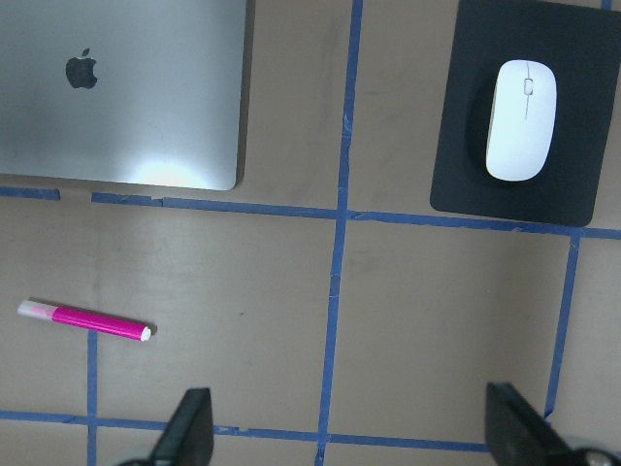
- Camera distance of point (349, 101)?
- Around 0.436 m.
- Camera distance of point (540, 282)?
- Around 0.459 m.
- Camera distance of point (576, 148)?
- Around 0.441 m.
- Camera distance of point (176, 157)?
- Around 0.437 m.
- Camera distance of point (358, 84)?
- Around 0.434 m.
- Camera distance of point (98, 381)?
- Around 0.474 m.
